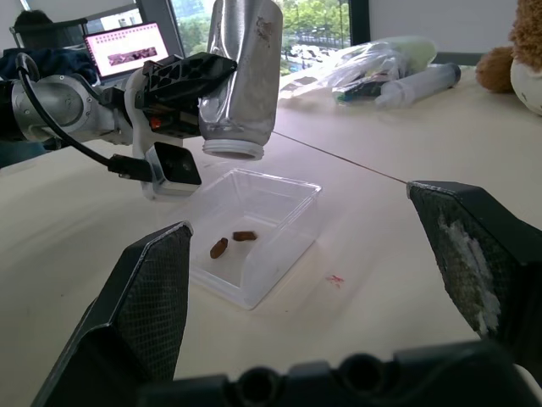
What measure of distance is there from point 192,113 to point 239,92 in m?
0.06

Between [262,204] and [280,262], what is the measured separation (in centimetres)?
7.8

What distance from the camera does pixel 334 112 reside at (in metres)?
0.54

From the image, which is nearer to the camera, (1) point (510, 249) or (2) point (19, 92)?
(1) point (510, 249)

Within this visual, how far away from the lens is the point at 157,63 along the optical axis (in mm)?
269

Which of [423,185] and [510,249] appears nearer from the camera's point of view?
[510,249]

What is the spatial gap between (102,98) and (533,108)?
45.2cm

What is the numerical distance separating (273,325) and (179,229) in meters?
0.14

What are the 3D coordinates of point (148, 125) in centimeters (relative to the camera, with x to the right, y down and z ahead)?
(-9.8, -6.4, 27.9)

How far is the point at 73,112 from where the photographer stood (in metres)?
0.29

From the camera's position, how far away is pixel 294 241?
0.838 feet

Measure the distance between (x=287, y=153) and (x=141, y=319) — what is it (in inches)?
15.59

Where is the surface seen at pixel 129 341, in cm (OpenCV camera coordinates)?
(-2.5, 2.6, 6.2)

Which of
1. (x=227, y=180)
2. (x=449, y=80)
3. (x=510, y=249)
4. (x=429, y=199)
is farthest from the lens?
(x=449, y=80)

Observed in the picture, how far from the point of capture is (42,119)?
0.880 ft

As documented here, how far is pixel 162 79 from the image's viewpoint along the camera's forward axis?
252 millimetres

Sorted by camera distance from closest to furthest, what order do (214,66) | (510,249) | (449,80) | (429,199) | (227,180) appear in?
(510,249) → (429,199) → (214,66) → (227,180) → (449,80)

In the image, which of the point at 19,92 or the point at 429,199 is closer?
the point at 429,199

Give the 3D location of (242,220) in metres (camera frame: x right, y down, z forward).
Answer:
(-0.022, 0.017, 0.323)

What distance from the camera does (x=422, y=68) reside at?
22.10 inches

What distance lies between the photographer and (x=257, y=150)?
24.3cm

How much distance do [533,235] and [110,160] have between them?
0.27 meters

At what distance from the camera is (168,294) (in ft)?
0.26
